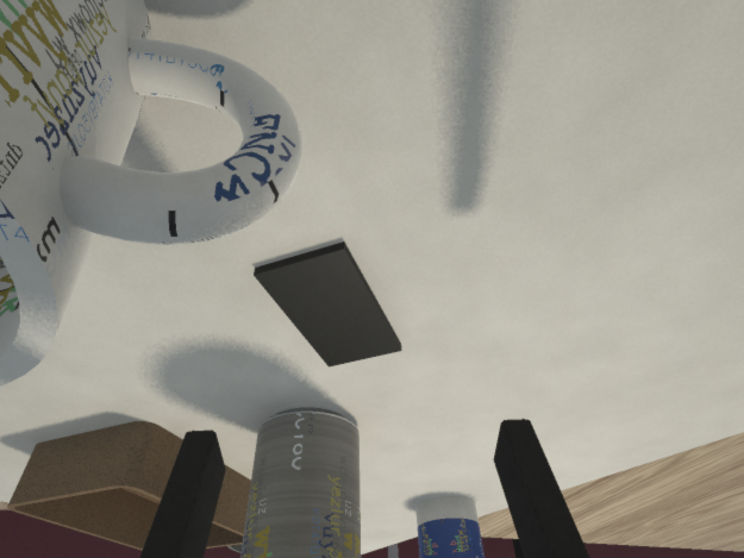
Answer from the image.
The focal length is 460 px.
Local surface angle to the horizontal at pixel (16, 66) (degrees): 85
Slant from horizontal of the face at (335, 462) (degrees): 90
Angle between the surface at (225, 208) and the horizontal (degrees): 42
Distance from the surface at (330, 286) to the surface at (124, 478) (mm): 150
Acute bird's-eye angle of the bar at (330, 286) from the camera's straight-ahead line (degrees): 18
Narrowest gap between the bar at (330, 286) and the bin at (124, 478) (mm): 110
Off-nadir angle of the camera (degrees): 48
